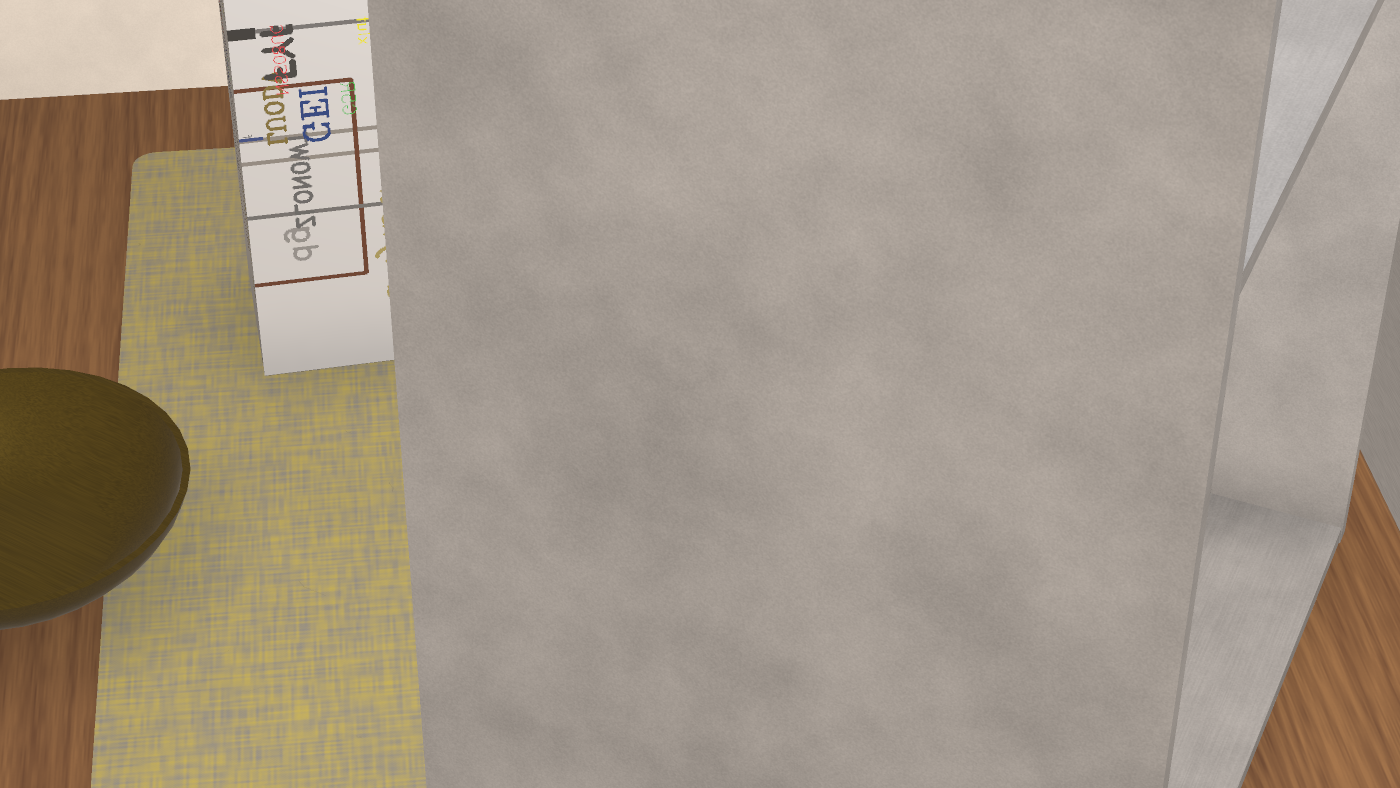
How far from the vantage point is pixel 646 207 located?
0.77 metres

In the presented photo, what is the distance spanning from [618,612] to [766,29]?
21.6 cm

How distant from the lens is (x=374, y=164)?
1.14m

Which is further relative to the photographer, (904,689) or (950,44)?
(904,689)

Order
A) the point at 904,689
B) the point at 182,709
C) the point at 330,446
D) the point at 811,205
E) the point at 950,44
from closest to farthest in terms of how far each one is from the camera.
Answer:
the point at 950,44, the point at 811,205, the point at 904,689, the point at 182,709, the point at 330,446

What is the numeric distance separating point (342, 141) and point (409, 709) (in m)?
0.23

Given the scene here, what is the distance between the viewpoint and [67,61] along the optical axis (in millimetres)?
1506

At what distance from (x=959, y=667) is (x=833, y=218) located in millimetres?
148

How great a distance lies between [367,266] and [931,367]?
1.484ft

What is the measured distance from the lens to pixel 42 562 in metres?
1.10

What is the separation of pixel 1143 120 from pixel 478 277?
0.21 metres

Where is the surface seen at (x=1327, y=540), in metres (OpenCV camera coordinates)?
(0.238, 0.056, 1.104)

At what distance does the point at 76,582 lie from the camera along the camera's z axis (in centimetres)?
108.7

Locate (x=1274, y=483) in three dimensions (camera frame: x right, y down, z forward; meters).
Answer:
(0.220, 0.034, 1.111)

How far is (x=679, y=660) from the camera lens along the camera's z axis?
0.87 m

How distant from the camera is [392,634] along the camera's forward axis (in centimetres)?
107.1

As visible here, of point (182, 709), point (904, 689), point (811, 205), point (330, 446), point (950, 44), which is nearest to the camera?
point (950, 44)

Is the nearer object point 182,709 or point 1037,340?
point 1037,340

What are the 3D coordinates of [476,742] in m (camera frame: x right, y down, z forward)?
(-0.072, 0.112, 0.930)

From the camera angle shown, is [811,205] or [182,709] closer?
[811,205]

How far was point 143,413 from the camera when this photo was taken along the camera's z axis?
1.12 meters

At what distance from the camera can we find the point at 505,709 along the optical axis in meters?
0.92

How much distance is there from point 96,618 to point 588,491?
0.31 m
